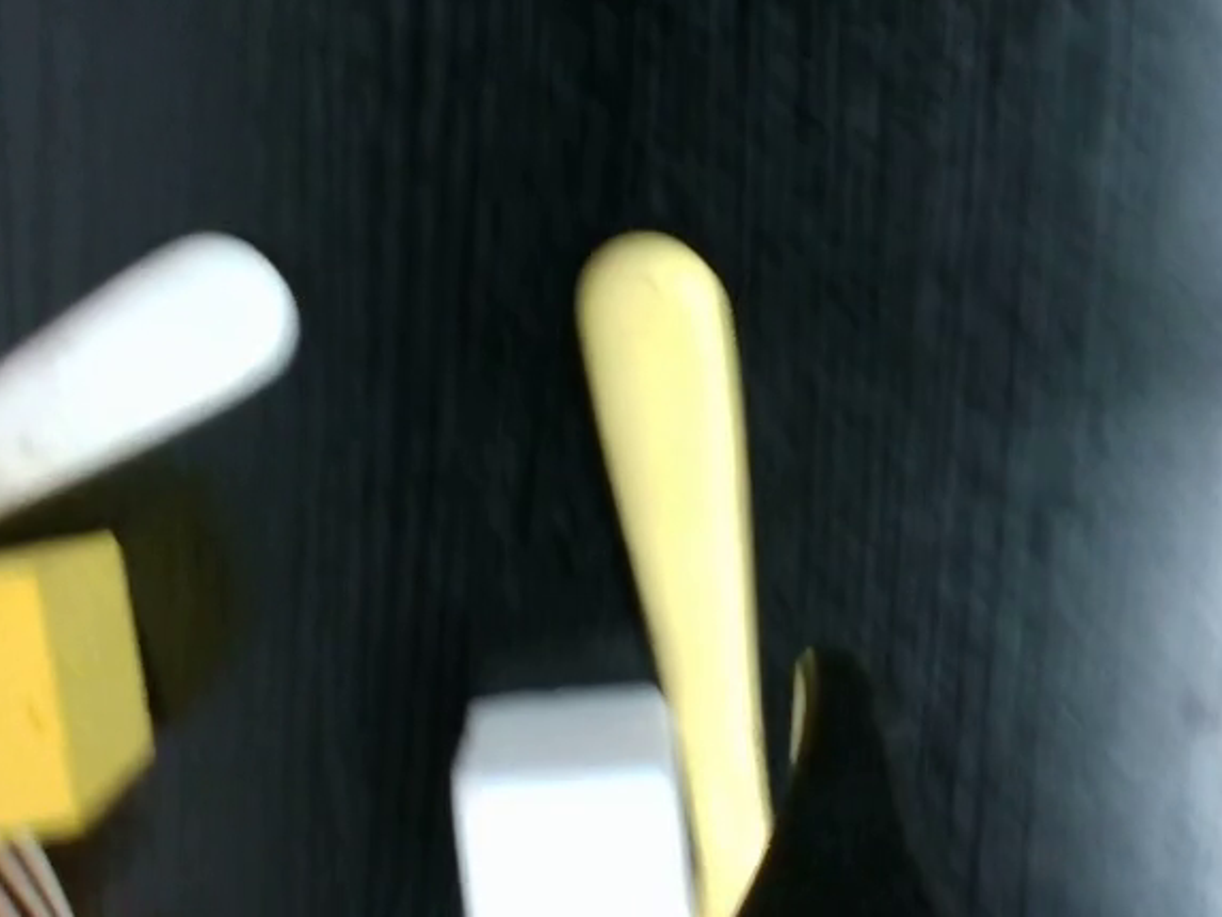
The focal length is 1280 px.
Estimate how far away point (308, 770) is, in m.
0.21
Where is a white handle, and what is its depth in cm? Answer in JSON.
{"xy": [152, 352], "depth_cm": 19.8}
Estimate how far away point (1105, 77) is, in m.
0.19
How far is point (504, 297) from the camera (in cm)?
19.7
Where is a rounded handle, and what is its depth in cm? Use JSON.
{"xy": [657, 382], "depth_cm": 19.3}
